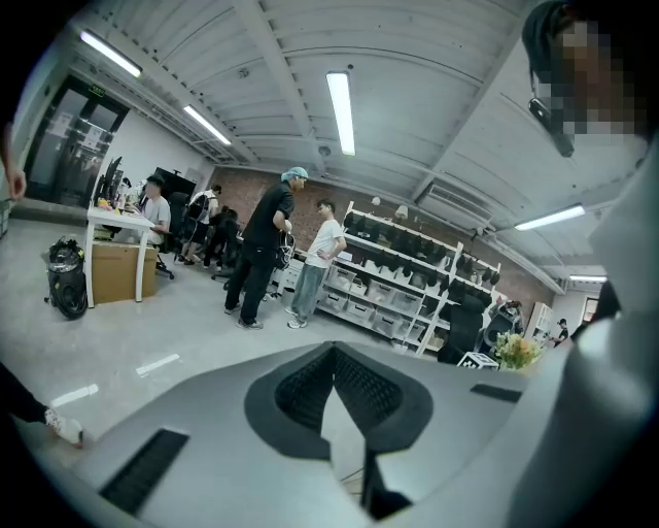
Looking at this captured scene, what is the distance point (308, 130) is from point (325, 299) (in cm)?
281.9

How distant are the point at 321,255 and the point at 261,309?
1144 mm

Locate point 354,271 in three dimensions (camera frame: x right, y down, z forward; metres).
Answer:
(0.454, 0.109, 2.713)

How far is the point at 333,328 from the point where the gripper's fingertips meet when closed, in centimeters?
234.9

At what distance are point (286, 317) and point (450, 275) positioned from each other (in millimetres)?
2678

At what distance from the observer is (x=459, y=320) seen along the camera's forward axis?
4.441 ft

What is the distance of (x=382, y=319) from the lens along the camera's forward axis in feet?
7.235

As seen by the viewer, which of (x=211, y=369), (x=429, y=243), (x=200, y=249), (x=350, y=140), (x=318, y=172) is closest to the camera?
(x=211, y=369)

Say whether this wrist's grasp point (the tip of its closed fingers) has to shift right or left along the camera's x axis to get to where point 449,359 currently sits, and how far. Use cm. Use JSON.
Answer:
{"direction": "right", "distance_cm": 113.1}

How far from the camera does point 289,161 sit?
3373 millimetres

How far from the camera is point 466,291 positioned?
2.116m

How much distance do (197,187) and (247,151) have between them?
204.3 centimetres

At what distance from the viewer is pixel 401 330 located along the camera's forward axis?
229.1cm

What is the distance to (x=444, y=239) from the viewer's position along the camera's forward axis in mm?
2781

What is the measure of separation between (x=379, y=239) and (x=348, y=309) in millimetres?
1243

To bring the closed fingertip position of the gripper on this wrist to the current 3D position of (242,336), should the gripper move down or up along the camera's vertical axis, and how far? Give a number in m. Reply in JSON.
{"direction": "down", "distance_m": 0.645}

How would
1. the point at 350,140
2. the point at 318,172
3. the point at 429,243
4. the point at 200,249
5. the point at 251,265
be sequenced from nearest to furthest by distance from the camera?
the point at 251,265
the point at 350,140
the point at 429,243
the point at 200,249
the point at 318,172

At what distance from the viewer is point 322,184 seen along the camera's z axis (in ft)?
10.726

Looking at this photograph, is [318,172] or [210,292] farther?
[318,172]

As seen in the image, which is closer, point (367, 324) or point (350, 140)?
point (350, 140)

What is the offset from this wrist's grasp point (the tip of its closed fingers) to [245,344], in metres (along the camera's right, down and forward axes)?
(-0.780, 0.682, 1.136)

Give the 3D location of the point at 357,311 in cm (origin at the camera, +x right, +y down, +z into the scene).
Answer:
(45.6, 73.5, 238.0)

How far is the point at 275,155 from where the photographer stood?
3.243m

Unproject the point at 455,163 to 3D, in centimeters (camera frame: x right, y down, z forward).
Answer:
(183.8, -148.6, 163.6)

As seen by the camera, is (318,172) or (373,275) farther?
(318,172)

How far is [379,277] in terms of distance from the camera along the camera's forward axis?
8.470ft

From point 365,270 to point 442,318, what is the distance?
1.535 m
